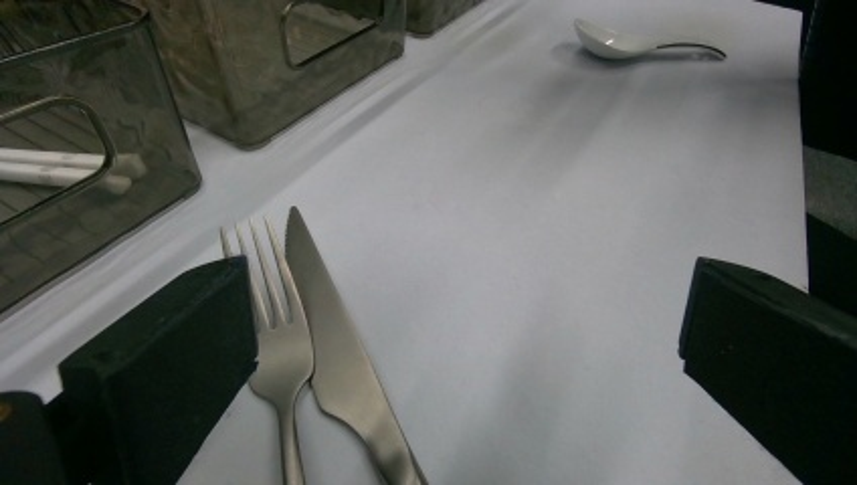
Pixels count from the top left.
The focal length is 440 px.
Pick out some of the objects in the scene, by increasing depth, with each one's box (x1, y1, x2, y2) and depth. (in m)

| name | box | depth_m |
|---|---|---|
| transparent gray plastic bin | [0, 0, 200, 311] | 0.143 |
| silver knife | [285, 208, 428, 485] | 0.147 |
| silver fork | [249, 218, 313, 485] | 0.152 |
| white chopstick | [0, 148, 148, 180] | 0.171 |
| white chopstick | [0, 162, 131, 194] | 0.190 |
| transparent gray plastic bin | [135, 0, 404, 150] | 0.199 |
| white spoon | [574, 18, 726, 61] | 0.321 |

